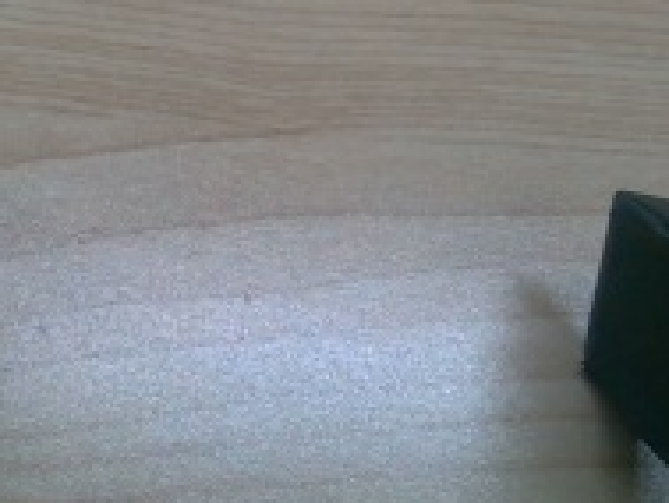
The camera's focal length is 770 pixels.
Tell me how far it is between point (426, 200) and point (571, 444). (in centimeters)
3.7

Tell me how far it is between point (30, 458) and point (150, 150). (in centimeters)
4.6

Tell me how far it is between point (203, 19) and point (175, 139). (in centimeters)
2.3

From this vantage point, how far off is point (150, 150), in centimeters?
11.2

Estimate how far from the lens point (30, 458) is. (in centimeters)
9.3

